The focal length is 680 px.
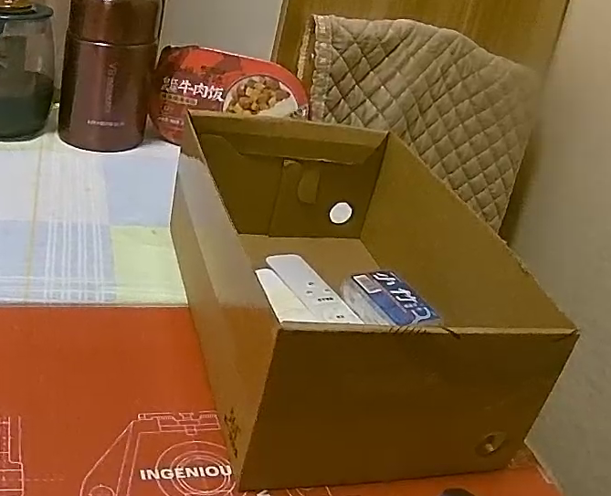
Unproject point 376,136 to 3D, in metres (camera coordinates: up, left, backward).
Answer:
(0.113, -0.073, -0.685)

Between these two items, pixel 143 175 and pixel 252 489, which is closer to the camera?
pixel 252 489

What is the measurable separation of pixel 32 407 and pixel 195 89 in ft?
1.729

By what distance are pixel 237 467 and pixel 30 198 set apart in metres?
0.407

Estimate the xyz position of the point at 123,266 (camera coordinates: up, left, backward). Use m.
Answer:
(-0.015, 0.164, -0.603)

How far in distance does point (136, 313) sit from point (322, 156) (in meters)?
0.250

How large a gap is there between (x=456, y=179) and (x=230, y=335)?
2.437 feet

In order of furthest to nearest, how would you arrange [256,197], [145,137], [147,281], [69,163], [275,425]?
[145,137], [69,163], [256,197], [147,281], [275,425]

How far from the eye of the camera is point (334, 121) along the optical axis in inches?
38.41

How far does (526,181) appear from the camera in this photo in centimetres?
120.6

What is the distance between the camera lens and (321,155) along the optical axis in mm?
677

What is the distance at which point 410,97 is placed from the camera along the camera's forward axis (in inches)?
39.48

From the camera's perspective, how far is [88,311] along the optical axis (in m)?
0.536

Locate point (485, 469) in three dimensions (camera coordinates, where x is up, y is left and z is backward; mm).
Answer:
(-160, -137, -476)

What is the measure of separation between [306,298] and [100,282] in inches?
7.03

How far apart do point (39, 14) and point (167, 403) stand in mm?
525

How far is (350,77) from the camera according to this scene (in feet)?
3.134

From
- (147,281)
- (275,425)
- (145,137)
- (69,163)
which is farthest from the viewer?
(145,137)

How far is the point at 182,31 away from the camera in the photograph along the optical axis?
57.59 inches

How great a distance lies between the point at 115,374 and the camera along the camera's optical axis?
18.73 inches

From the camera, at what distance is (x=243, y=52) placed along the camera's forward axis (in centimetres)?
108.0

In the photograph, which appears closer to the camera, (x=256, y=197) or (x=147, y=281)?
(x=147, y=281)

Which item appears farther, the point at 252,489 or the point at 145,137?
the point at 145,137
